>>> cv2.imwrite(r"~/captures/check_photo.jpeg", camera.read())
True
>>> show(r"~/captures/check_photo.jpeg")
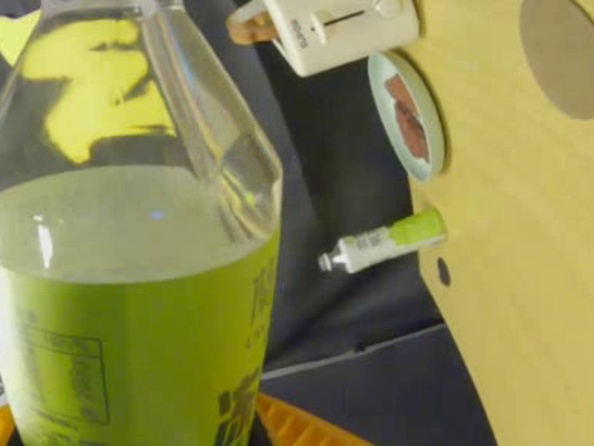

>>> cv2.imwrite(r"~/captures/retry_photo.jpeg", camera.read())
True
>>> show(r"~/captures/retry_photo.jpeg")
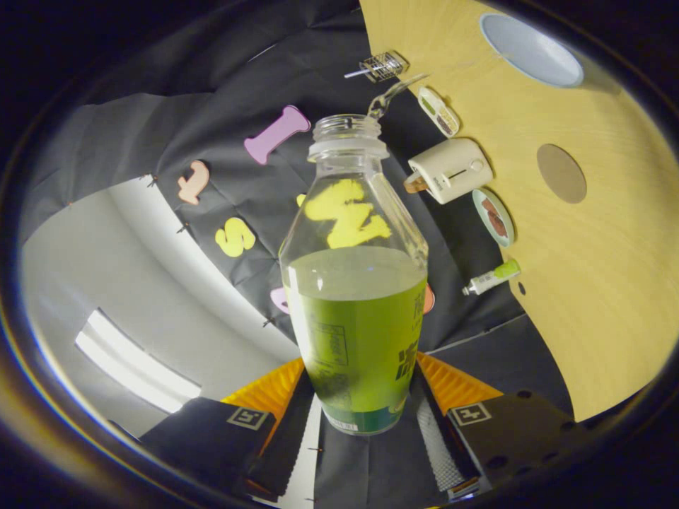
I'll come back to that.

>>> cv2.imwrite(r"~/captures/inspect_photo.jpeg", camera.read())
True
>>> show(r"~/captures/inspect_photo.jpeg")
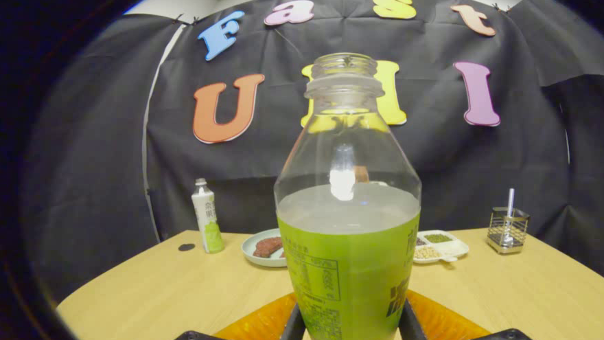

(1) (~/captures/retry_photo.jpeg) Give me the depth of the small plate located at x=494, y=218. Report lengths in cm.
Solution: The small plate located at x=494, y=218 sits about 60.4cm away.
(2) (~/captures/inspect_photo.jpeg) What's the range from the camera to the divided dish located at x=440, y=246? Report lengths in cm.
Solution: It's roughly 38.3cm from the lens.
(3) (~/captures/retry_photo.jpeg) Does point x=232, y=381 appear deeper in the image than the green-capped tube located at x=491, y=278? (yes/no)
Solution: yes
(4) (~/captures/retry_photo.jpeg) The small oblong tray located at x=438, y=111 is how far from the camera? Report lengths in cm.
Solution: Its depth is about 46.3cm.
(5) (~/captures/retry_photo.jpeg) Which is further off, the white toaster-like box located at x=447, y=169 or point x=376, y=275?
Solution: Looks like the white toaster-like box located at x=447, y=169.
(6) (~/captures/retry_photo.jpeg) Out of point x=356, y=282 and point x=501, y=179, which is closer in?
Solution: Point x=356, y=282 is closer.
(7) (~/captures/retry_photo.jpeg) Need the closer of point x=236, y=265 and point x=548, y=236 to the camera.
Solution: The closer one is point x=548, y=236.
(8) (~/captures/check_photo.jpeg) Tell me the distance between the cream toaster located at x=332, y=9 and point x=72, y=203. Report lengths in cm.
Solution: Roughly 55.4cm.
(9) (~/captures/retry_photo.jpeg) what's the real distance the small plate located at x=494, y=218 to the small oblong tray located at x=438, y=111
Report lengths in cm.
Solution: The distance is about 42.7cm.
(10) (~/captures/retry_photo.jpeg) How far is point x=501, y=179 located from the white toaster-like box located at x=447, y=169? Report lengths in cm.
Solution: My estimate is 16.4cm.
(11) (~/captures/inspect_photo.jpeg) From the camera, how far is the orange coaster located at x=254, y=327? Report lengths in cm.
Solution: It's about 8.4cm away.
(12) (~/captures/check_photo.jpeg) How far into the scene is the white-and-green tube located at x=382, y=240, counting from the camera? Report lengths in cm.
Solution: 83.8cm from the camera.
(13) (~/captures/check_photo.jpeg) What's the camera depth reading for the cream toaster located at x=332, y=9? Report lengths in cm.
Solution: Looks like 53.5cm.
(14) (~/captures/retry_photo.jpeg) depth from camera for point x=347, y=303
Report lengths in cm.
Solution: The depth is 7.2cm.
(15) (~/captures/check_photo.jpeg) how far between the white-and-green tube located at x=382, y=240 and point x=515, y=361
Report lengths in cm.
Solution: Best guess: 33.2cm.
